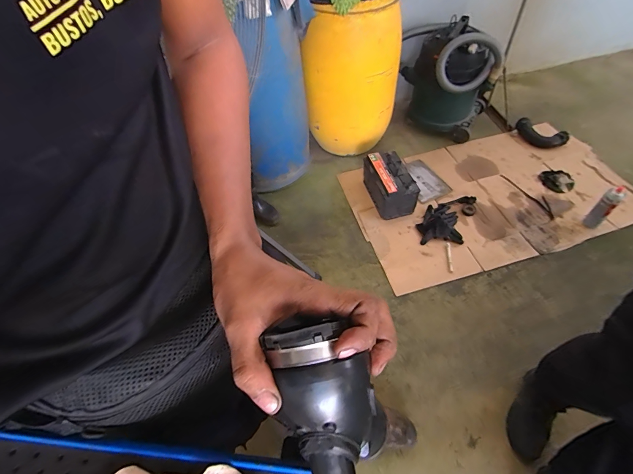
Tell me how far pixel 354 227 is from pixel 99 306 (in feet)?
4.60

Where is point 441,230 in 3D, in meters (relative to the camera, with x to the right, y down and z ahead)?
(0.567, -0.028, 1.502)

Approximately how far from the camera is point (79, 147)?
195 mm

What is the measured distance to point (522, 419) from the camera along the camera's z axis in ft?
3.53

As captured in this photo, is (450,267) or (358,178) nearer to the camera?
(450,267)

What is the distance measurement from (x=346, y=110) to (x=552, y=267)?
1179mm

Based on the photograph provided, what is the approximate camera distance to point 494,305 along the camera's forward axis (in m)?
1.35

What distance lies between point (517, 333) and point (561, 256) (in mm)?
463

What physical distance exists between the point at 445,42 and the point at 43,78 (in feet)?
6.11

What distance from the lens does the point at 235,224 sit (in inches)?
11.71

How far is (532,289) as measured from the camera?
1390 mm

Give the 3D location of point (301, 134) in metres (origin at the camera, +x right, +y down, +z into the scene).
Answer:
(-0.073, -0.503, 1.618)

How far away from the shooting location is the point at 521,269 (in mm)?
1448

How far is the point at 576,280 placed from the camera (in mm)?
1410

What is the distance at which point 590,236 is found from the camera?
152.5 cm

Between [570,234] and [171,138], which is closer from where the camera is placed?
[171,138]

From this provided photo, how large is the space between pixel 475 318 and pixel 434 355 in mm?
237

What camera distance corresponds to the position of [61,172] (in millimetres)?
193

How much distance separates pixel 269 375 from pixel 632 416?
0.73m

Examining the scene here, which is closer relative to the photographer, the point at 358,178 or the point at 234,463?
the point at 234,463

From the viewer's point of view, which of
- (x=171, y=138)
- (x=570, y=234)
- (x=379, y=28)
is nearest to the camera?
(x=171, y=138)

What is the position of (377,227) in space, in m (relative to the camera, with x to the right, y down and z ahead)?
(0.291, -0.046, 1.576)

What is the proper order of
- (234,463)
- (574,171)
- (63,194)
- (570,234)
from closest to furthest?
(63,194), (234,463), (570,234), (574,171)
